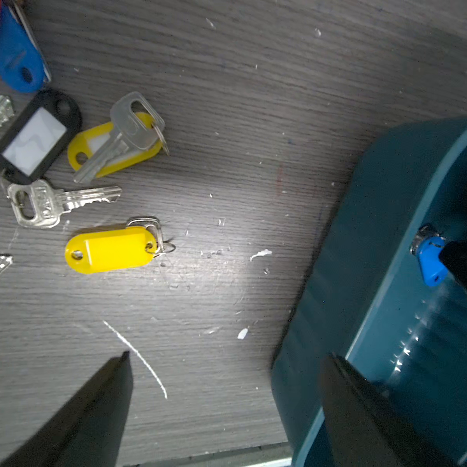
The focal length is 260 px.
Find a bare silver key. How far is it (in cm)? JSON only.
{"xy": [129, 135], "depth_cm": 13.3}
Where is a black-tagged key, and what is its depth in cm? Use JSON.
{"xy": [41, 132], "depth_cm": 12.5}
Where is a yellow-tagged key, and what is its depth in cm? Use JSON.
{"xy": [98, 251], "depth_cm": 14.6}
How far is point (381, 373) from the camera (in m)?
0.243
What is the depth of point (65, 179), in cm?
13.7
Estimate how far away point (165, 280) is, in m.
0.168
